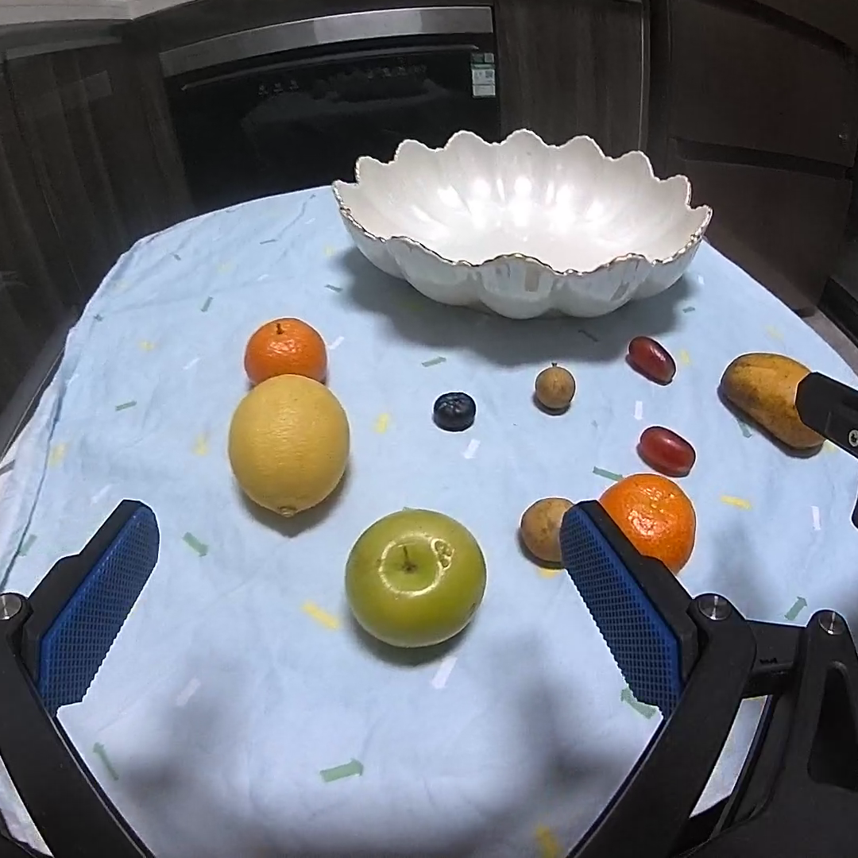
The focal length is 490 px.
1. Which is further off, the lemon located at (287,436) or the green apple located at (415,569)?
the lemon
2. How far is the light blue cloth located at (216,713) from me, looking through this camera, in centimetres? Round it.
14cm
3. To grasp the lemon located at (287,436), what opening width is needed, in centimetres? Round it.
5cm
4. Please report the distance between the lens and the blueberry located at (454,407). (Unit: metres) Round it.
0.24m
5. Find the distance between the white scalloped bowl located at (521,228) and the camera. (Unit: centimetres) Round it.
41cm
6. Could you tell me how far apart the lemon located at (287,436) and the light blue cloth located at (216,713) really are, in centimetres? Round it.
11cm
